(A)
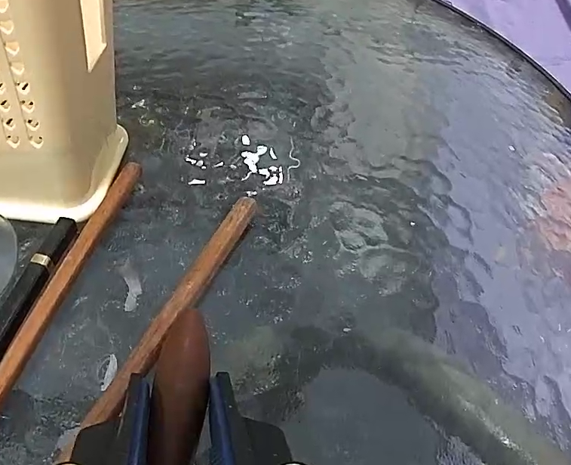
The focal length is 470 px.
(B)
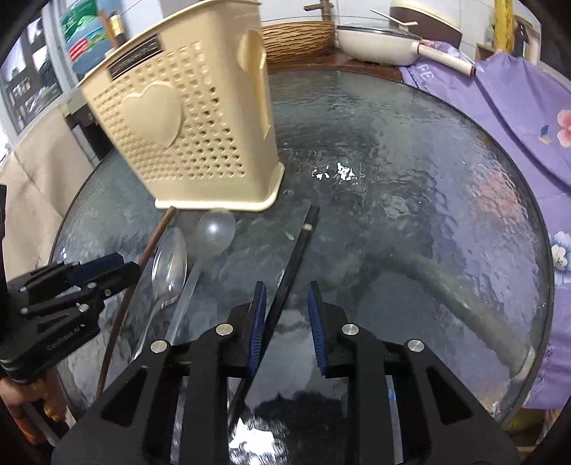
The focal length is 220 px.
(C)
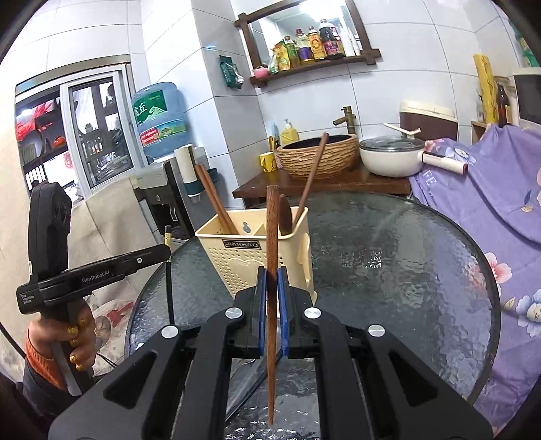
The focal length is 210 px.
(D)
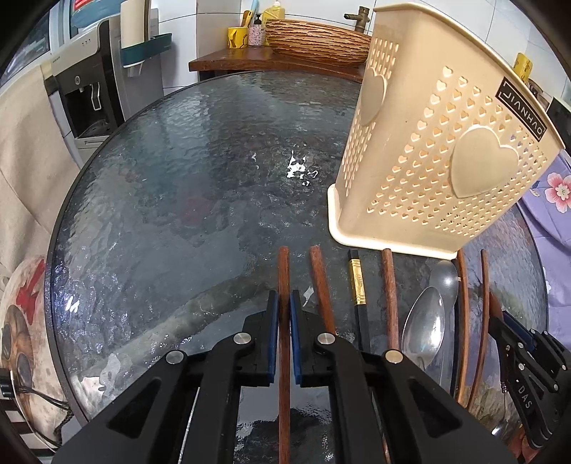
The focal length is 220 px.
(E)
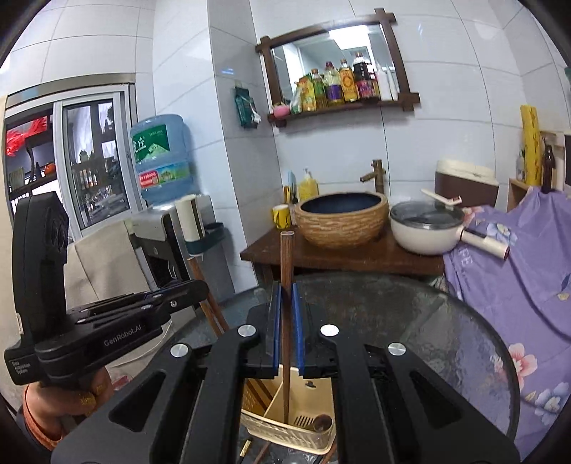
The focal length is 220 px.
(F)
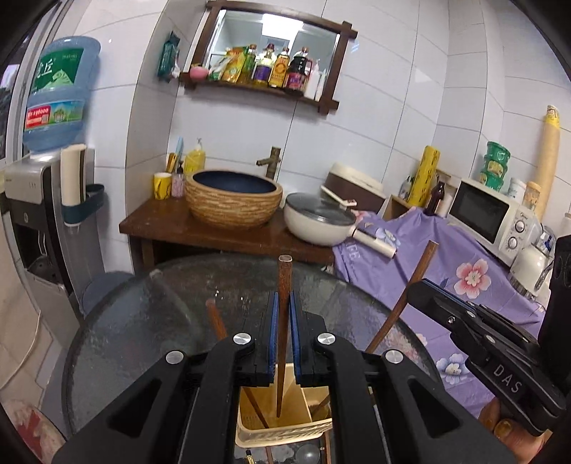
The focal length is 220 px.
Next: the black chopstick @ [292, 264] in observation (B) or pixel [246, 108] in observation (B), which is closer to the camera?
pixel [246, 108] in observation (B)
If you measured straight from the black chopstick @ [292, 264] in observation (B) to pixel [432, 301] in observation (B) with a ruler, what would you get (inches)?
4.0
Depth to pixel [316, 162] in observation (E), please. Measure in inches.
43.8
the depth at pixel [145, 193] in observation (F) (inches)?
31.3
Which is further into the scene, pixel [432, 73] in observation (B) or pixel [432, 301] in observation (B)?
pixel [432, 73] in observation (B)
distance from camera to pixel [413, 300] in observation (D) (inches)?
5.5
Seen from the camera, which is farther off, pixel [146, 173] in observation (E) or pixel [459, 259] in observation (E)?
pixel [146, 173] in observation (E)
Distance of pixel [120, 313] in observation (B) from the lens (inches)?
5.5
